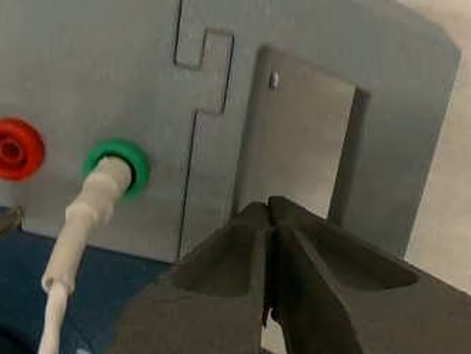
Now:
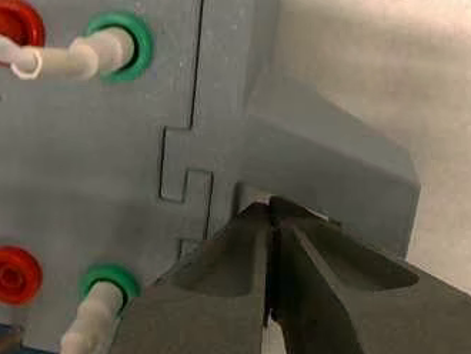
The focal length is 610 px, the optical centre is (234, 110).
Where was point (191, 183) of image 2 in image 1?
[210, 46]
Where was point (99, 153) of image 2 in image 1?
[110, 12]
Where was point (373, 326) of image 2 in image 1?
on the gripper
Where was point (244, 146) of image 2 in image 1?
[270, 4]
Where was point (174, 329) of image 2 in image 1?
on the gripper
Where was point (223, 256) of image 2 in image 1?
on the gripper
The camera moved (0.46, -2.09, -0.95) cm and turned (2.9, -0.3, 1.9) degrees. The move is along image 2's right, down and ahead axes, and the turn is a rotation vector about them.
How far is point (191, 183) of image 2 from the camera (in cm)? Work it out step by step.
Match in image 1: (210, 46)
Lens distortion: small
Without the rotation = (210, 46) rotated by (-2.9, 0.3, -1.9) degrees = (212, 78)
Disparity in y = 78 − 183 = -105 px
Pixels from centre = 78 − 110 = -32 px
Depth = (focal length × move down − pixels from centre × move ahead) / disparity = (610 × (-2.09) − (-32) × (-0.95)) / (-105) = (-1274.9 − 30.4) / (-105) = -1305.3 / (-105) = 12.4 cm
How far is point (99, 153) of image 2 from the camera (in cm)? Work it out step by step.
Match in image 1: (110, 12)
Lens distortion: small
Without the rotation = (110, 12) rotated by (-2.9, 0.3, -1.9) degrees = (111, 48)
Disparity in y = 48 − 153 = -105 px
Pixels from centre = 48 − 110 = -62 px
Depth = (focal length × move down − pixels from centre × move ahead) / disparity = (610 × (-2.09) − (-62) × (-0.95)) / (-105) = (-1274.9 − 58.9) / (-105) = -1333.8 / (-105) = 12.7 cm
